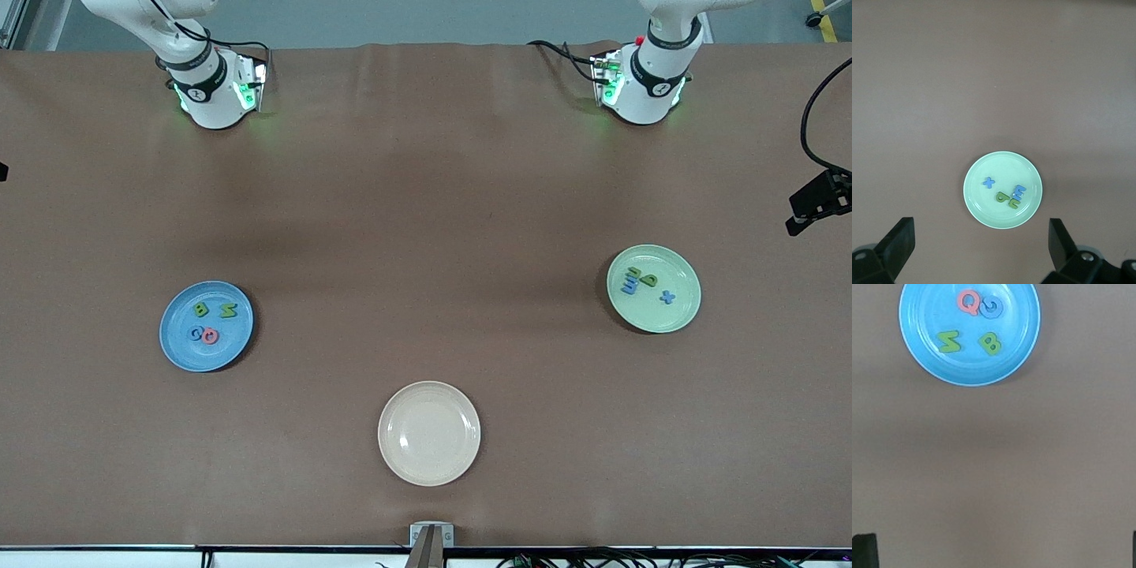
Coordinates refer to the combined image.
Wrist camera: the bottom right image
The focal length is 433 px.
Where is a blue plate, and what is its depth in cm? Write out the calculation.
Pixel: (922, 293)
Edges: (899, 314), (1040, 314)
Size in pixels = 1040 - 899 = 141 px
True size ≈ 19.9 cm
Distance from the camera = focal length × true size / size in pixels = 433 × 19.9 / 141 = 61.1 cm
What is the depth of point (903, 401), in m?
0.654
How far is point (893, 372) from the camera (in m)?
0.646
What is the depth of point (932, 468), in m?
0.672
